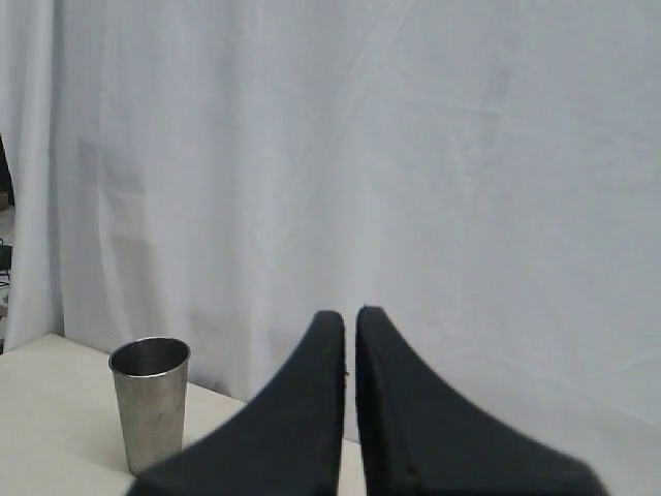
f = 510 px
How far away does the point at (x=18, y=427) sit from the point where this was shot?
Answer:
71.7 cm.
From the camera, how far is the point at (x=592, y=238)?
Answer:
53.8 cm.
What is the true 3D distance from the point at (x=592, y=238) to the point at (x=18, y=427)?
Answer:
78.0 cm.
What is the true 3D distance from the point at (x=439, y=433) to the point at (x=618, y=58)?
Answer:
53.4 cm.
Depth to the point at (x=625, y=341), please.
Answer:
54.7 cm.
